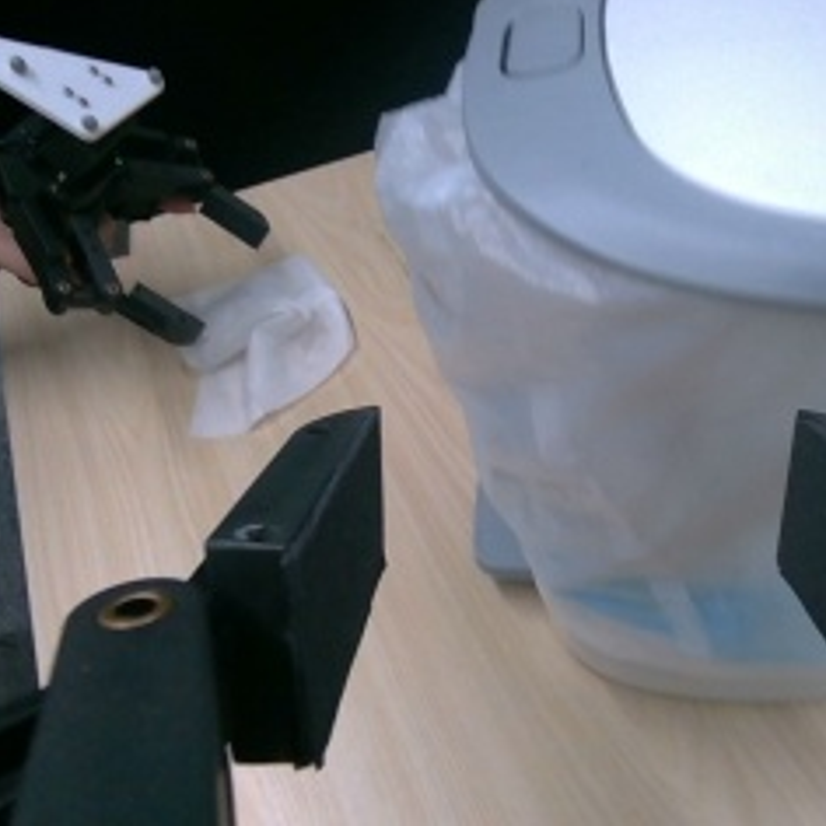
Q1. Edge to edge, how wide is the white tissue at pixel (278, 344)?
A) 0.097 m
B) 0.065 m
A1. A

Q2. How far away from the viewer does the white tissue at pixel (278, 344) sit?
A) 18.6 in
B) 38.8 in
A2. A

